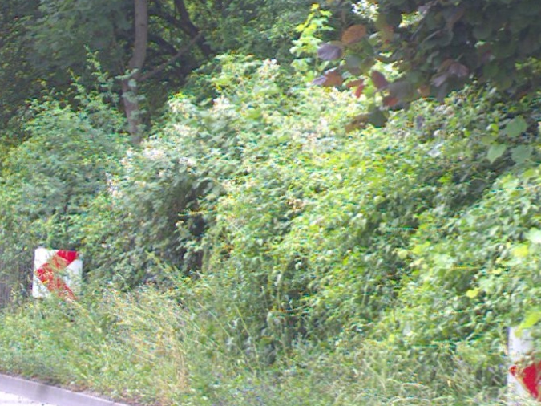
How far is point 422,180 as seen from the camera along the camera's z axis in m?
18.4

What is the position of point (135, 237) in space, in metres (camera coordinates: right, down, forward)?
(-1.34, 0.33, 27.09)

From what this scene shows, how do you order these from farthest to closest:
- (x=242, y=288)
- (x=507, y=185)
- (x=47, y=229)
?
(x=47, y=229) → (x=242, y=288) → (x=507, y=185)

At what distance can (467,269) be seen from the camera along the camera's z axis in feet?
51.5

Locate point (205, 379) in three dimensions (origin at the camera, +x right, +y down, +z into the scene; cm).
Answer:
(-49, 133, 2078)

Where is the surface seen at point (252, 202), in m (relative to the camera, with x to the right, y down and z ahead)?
(-0.14, 0.00, 22.22)

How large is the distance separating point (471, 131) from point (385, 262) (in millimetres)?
1216

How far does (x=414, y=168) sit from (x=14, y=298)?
525 inches

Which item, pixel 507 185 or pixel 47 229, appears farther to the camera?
pixel 47 229

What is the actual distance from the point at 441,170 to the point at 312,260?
2036 mm

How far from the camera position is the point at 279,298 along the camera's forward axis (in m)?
21.1

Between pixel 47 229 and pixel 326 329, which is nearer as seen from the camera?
pixel 326 329

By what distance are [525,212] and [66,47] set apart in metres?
15.5

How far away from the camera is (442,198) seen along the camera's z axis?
18297 millimetres

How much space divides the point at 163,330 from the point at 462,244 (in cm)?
392

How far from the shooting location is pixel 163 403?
70.6 feet

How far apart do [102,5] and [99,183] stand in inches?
92.0

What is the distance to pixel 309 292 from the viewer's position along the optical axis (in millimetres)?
20526

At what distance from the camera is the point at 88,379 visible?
78.0ft

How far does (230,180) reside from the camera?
2302 centimetres

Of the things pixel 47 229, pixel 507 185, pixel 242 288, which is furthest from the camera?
pixel 47 229

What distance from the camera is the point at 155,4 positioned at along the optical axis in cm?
3287
